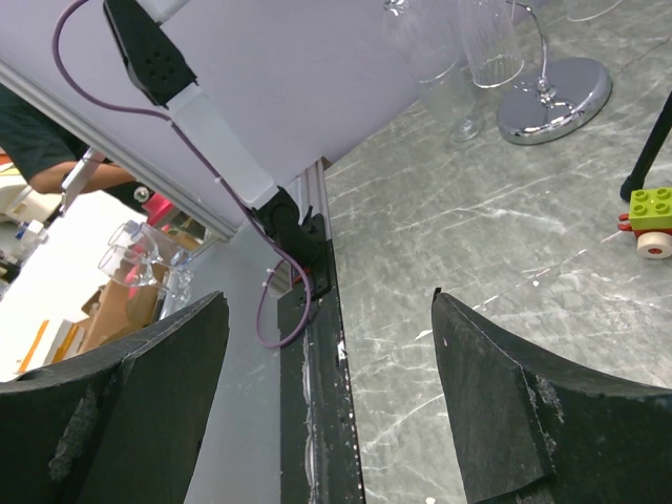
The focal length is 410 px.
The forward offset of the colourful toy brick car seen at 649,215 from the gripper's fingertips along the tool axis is 17 cm.
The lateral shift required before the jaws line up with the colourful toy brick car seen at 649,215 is 27 cm to the right.
